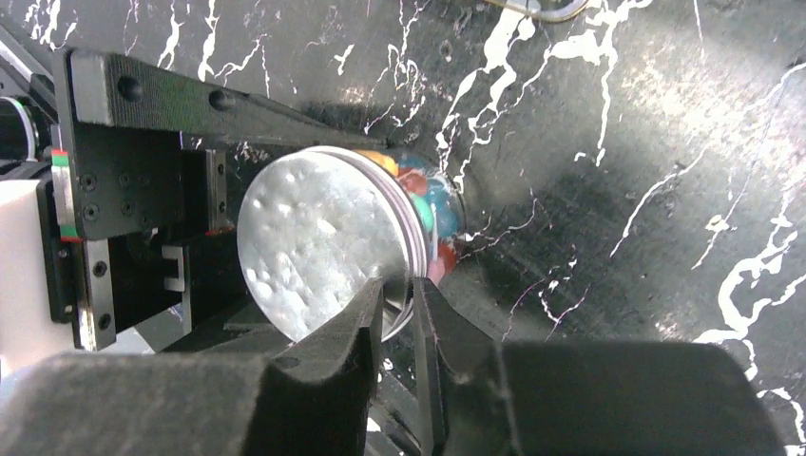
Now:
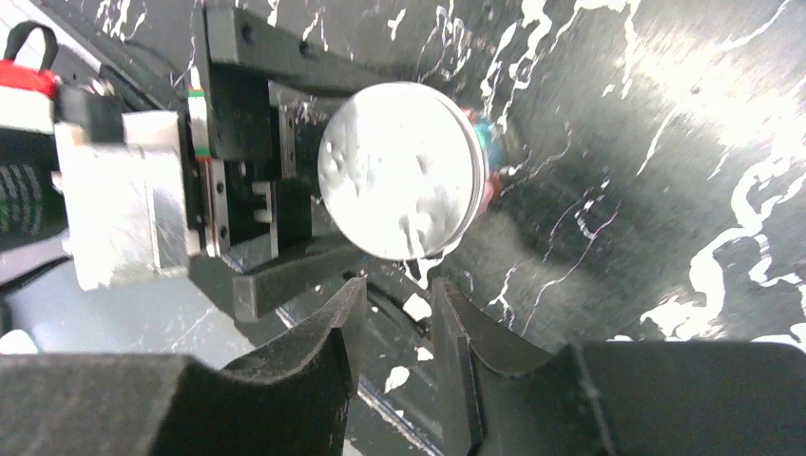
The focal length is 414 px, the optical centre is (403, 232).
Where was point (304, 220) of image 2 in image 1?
[234, 281]
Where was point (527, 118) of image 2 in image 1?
[487, 179]
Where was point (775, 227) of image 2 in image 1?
[764, 333]
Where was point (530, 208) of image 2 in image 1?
[488, 282]
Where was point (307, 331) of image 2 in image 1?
on the gripper
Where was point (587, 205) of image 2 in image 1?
[552, 285]
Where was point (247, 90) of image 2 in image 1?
[142, 145]
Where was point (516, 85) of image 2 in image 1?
[475, 140]
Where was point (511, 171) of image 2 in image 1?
[469, 238]
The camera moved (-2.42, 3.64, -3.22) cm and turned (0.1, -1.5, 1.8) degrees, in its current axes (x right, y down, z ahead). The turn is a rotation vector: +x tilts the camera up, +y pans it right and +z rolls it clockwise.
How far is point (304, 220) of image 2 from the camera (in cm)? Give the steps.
In image 1: (234, 281)
Lens distortion: small
Corrected for the turn = (234, 281) rotated by (-0.1, 1.5, -1.8) degrees = (248, 286)
Parallax in y = 286 - 220 = 66 px
Pixels from centre = 286 - 232 = 54 px
Depth = (focal length * move down - pixels from centre * move ahead) / parallax = (414 * 3.64 - 54 * (-3.22)) / 66 = (1506.96 - (-173.88)) / 66 = 1680.84 / 66 = 25.5 cm
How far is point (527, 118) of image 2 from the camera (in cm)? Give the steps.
In image 1: (487, 179)
Lens distortion: small
Corrected for the turn = (487, 179) rotated by (-0.1, 1.5, -1.8) degrees = (497, 177)
Parallax in y = 177 - 118 = 59 px
Pixels from centre = 177 - 232 = -55 px
Depth = (focal length * move down - pixels from centre * move ahead) / parallax = (414 * 3.64 - (-55) * (-3.22)) / 59 = (1506.96 - 177.1) / 59 = 1329.86 / 59 = 22.5 cm
